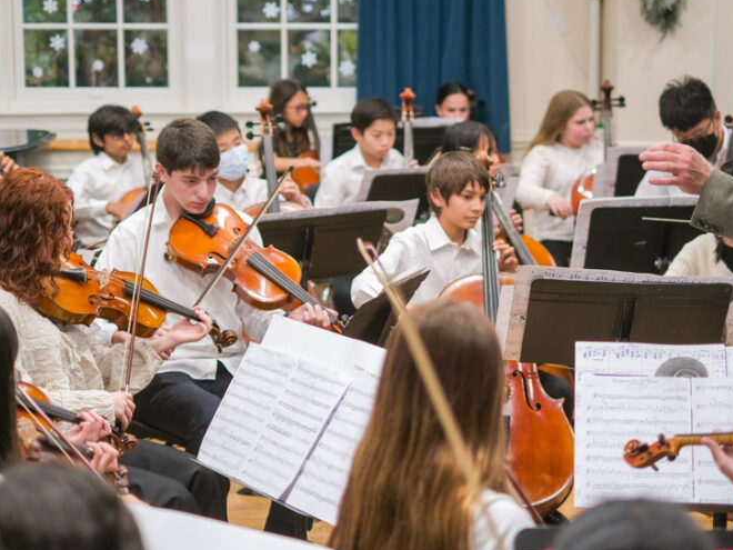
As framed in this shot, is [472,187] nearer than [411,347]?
No

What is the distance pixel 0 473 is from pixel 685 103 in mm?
3300

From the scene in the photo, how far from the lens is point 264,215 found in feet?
11.6

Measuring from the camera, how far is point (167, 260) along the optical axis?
3161mm

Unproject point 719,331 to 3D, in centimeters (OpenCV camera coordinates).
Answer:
(84, 13, 269)

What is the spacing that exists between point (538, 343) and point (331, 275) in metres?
1.07

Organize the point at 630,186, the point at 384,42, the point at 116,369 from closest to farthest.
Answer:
the point at 116,369 → the point at 630,186 → the point at 384,42

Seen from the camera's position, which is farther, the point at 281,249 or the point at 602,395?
the point at 281,249

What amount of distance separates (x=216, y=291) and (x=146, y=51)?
3932 mm

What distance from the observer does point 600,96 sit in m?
6.20

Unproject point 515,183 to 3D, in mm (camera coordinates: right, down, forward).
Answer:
(592, -361, 4526)

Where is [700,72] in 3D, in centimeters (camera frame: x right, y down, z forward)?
(176, -107, 597)

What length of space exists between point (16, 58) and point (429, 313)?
5711mm

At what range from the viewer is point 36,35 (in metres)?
6.76

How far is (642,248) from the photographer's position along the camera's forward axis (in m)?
3.72

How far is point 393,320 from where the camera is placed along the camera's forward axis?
2.84 m

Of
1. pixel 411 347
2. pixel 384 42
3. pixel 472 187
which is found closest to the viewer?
pixel 411 347

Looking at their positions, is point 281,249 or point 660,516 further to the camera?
point 281,249

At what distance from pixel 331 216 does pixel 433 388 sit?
7.27 ft

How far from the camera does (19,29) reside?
22.1ft

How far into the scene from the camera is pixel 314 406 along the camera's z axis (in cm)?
208

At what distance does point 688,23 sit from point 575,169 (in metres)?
1.52

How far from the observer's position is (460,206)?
11.1 ft
